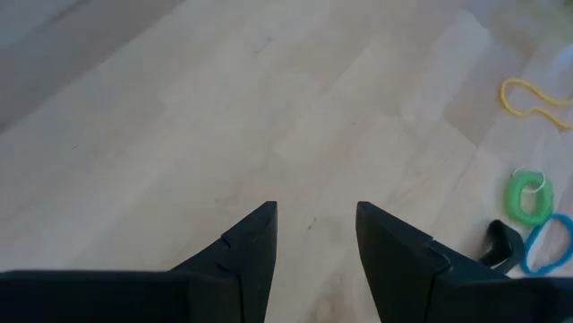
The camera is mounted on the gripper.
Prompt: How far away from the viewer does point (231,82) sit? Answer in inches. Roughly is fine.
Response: approximately 9 in

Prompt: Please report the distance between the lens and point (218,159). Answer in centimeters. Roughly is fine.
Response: approximately 22 cm

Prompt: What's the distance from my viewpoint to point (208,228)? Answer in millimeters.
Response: approximately 205 mm

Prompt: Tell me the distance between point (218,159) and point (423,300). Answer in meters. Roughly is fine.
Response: approximately 0.18 m

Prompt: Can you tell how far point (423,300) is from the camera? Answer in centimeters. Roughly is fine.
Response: approximately 6 cm

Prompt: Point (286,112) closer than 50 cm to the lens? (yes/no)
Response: yes

